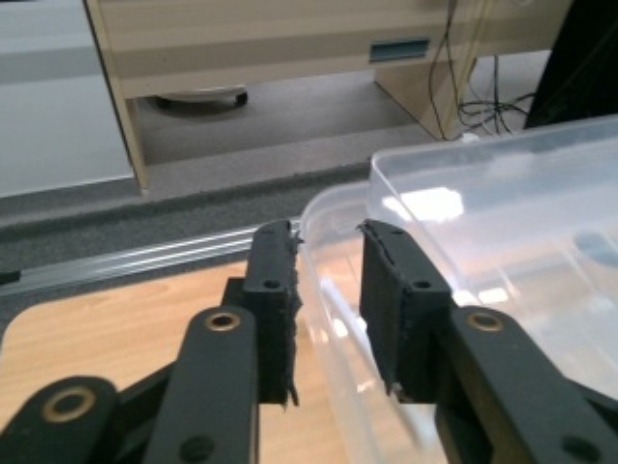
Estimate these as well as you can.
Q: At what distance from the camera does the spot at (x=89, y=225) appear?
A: Close to 1.25 m.
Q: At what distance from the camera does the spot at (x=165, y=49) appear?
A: Close to 1.11 m.
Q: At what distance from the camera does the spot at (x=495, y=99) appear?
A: Close to 1.72 m.
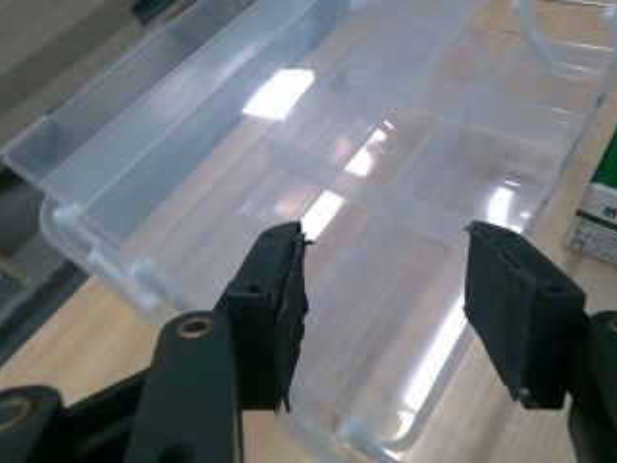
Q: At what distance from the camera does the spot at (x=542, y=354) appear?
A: Close to 0.07 m.
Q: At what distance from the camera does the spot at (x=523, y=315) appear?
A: Close to 0.07 m.
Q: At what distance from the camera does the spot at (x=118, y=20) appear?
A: Close to 1.27 m.
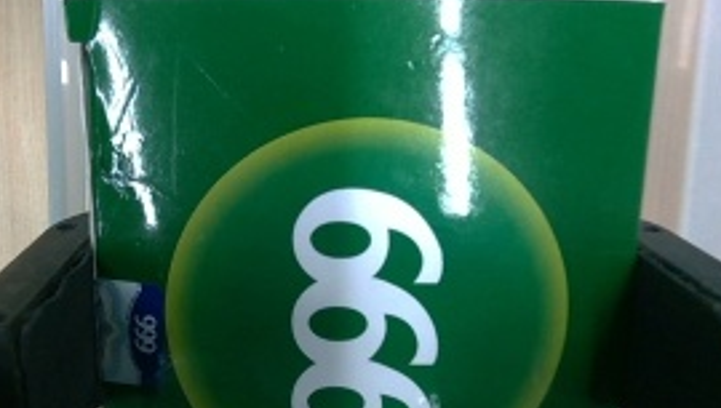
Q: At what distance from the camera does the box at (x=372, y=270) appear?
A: Close to 0.08 m.
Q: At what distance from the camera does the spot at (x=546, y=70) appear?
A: Close to 0.08 m.
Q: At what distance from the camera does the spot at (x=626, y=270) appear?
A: Close to 0.08 m.
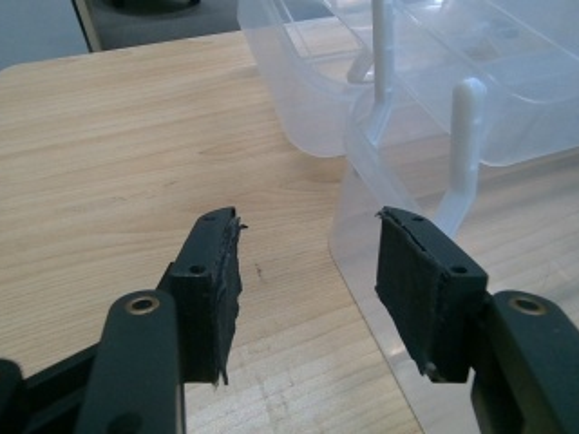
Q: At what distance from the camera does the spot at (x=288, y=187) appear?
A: Close to 0.30 m.
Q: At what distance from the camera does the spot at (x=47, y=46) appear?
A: Close to 1.18 m.
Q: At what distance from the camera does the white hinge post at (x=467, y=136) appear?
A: Close to 0.14 m.
